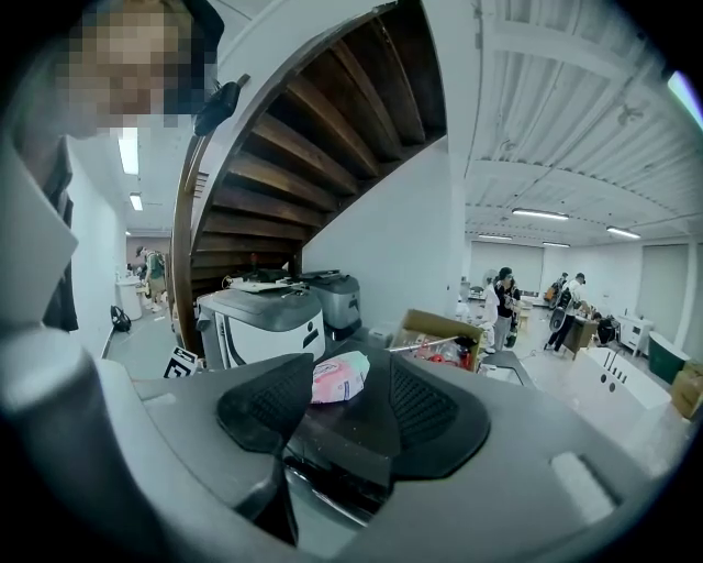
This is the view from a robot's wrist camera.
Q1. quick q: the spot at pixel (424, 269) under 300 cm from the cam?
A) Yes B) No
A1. A) Yes

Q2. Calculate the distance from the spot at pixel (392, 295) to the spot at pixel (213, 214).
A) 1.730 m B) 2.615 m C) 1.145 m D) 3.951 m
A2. A) 1.730 m

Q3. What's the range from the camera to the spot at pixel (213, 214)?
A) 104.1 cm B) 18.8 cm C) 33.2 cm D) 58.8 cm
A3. A) 104.1 cm

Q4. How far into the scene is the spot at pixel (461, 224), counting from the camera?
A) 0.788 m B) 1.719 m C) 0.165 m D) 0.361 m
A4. B) 1.719 m

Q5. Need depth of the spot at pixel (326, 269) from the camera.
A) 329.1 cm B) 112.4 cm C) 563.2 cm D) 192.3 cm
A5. D) 192.3 cm

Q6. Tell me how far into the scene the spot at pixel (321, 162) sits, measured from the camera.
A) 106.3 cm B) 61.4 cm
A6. A) 106.3 cm

